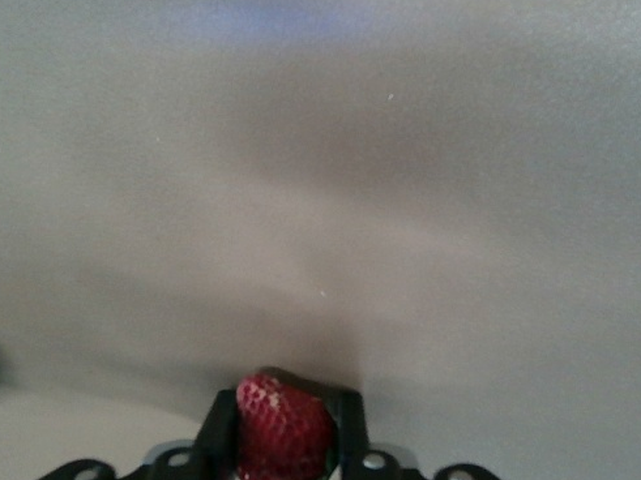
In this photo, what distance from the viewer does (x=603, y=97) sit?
0.371 feet

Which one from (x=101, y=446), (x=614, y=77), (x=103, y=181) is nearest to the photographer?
(x=614, y=77)

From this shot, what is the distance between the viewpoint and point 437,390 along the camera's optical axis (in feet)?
0.499

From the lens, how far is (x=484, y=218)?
128 millimetres

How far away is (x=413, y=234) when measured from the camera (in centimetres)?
13.1

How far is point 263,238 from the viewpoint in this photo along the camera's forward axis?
0.443 ft

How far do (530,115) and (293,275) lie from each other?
0.072 meters

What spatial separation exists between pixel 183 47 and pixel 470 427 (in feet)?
0.447

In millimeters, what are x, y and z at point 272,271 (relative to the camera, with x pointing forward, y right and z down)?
(139, -13, 9)

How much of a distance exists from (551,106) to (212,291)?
0.327 feet

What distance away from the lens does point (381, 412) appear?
0.518 feet

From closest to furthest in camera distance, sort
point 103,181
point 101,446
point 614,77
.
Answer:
1. point 614,77
2. point 103,181
3. point 101,446

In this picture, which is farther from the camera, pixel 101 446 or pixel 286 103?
pixel 101 446

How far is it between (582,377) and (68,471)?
0.138m

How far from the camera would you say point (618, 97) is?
11.3 cm

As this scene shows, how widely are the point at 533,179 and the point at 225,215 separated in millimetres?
78

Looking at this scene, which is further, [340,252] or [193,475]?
[340,252]

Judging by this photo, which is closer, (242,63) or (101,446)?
(242,63)

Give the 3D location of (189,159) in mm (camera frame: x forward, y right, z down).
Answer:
(127, -33, -20)

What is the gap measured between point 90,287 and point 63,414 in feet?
0.177

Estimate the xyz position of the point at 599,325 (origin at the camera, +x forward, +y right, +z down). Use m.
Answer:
(0.138, 0.077, 0.024)

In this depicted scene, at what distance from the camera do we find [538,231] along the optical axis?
5.04 inches

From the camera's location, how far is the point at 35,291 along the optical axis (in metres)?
0.149
